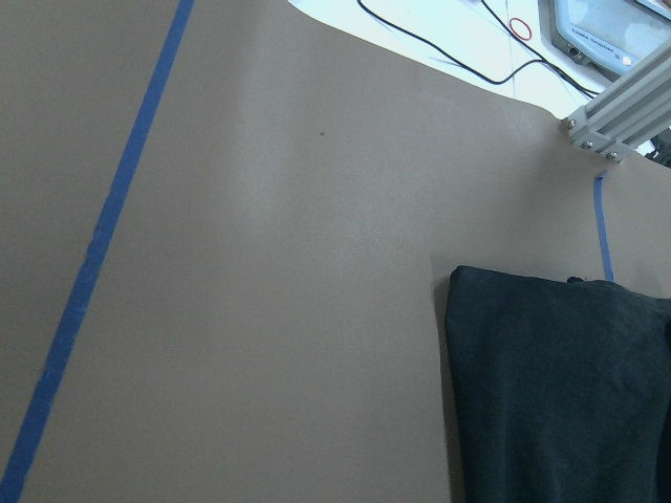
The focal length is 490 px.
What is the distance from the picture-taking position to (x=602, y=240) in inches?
17.47

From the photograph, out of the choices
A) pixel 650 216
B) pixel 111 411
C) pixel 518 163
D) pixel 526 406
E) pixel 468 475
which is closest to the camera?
pixel 111 411

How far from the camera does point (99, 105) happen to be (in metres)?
0.311

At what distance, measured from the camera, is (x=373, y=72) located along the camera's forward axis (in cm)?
41.7

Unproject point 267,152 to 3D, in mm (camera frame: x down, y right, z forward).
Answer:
(-72, -48, 345)

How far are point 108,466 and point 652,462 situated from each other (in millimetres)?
373

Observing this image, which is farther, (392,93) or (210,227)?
(392,93)

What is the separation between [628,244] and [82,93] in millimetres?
469

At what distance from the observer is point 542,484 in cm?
32.0

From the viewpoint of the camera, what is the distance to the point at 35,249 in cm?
26.4

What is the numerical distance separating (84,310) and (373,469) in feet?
0.611

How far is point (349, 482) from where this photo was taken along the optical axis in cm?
27.9

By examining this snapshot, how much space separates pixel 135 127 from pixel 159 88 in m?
0.037

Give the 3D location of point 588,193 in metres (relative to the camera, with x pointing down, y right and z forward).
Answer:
(-0.058, 0.240, 0.462)

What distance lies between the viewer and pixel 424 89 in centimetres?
43.3

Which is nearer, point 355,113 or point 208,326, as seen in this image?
point 208,326

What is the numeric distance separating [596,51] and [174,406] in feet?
2.521

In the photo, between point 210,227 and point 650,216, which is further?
point 650,216

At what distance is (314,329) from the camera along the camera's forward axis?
1.006ft

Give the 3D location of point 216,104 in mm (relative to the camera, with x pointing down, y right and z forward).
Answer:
(-106, -84, 344)

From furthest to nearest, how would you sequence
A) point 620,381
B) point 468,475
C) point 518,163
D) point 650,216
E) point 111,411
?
1. point 650,216
2. point 518,163
3. point 620,381
4. point 468,475
5. point 111,411

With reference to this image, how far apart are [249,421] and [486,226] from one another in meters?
0.242

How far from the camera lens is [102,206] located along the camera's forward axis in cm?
28.7
